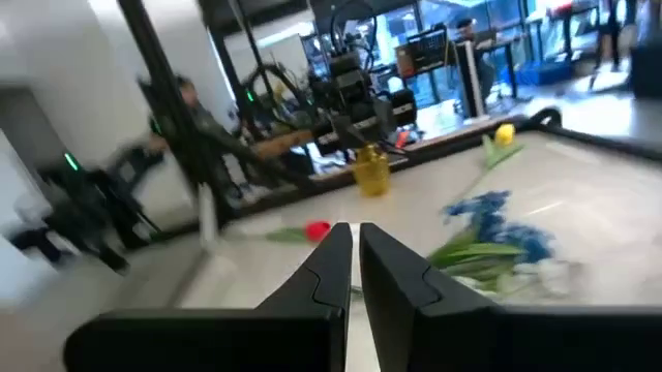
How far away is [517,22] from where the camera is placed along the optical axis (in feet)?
13.164

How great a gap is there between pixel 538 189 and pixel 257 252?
0.438m

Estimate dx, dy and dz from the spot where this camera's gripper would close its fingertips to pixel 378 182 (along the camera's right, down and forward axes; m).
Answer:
(0.080, -0.019, 0.519)

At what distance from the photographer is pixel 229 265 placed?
53.5 cm

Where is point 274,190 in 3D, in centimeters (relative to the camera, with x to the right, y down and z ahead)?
(-12.9, 1.9, 79.4)

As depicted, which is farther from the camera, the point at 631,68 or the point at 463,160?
the point at 631,68

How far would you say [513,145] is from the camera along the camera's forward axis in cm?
66.7

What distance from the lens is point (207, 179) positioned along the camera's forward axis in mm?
767

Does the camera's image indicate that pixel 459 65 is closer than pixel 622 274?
No

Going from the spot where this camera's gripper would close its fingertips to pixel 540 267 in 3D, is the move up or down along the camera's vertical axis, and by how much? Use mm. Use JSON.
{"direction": "down", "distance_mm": 68}

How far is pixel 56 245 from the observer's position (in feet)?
2.081

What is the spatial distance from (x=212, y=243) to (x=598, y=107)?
3.497 m

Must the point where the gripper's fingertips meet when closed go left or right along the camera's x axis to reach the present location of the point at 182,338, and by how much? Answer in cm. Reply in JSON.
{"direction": "left", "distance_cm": 2.5}

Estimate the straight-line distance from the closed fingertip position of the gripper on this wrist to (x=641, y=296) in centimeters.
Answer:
31.5

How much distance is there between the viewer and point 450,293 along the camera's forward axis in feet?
0.205

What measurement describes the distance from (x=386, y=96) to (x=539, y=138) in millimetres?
335

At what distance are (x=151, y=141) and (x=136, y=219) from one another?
196 mm

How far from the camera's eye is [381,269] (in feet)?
0.255

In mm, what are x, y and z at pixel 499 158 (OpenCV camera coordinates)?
(318, -45, 628)

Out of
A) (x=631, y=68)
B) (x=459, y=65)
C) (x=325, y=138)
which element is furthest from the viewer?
(x=459, y=65)

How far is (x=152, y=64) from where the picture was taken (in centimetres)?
67.5

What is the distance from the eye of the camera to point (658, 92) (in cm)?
264.1

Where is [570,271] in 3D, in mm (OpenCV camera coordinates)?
(236, 87, 326)

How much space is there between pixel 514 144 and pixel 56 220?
901mm

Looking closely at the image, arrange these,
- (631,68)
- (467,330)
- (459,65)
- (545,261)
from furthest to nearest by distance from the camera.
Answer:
(459,65), (631,68), (545,261), (467,330)

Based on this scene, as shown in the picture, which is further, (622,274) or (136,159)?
(136,159)

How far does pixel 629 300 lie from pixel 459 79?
3.960 metres
